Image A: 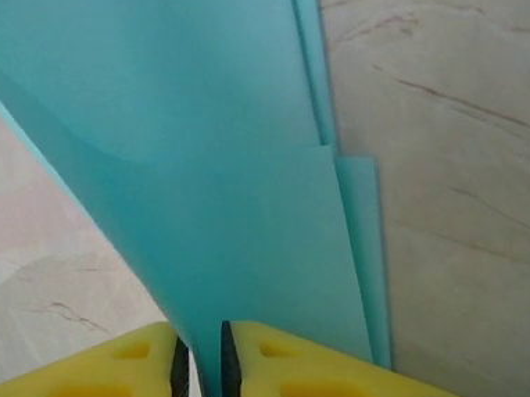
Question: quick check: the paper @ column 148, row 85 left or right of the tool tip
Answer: left

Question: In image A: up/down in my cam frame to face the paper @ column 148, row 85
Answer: up

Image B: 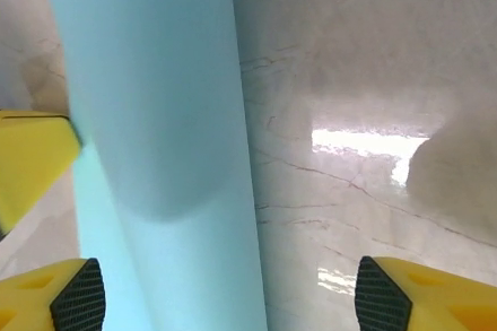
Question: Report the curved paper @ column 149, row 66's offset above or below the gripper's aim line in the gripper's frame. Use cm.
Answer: up: 3.7

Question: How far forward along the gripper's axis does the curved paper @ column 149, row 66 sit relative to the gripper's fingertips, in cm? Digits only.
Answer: 2.8

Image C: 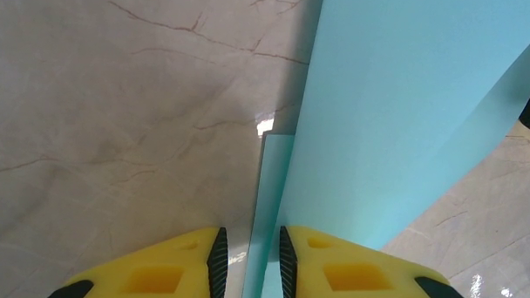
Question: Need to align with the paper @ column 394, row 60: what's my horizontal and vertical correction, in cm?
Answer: right: 3.7, then up: 4.5

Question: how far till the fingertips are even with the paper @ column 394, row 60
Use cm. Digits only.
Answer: 1.9

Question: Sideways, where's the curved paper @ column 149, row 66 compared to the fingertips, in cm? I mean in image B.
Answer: left: 1.8

